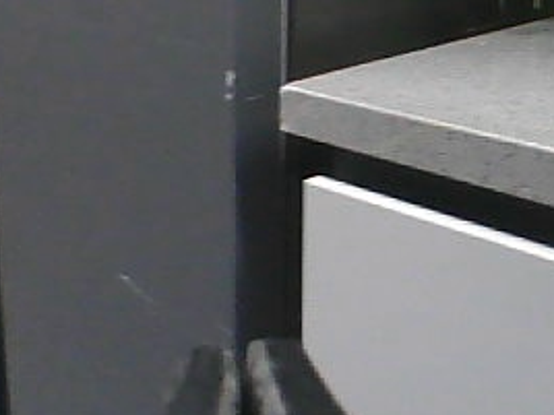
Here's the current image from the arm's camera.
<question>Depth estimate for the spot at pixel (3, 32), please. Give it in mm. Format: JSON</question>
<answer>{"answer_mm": 1197}</answer>
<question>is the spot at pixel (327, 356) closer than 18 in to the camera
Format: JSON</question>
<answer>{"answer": false}</answer>
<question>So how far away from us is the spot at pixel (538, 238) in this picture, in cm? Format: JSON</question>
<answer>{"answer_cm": 73.3}</answer>
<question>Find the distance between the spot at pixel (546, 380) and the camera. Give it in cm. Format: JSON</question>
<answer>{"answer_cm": 74.0}</answer>
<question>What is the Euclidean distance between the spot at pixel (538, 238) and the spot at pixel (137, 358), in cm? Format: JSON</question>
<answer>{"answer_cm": 54.5}</answer>
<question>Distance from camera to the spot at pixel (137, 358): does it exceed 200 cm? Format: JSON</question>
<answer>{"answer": false}</answer>
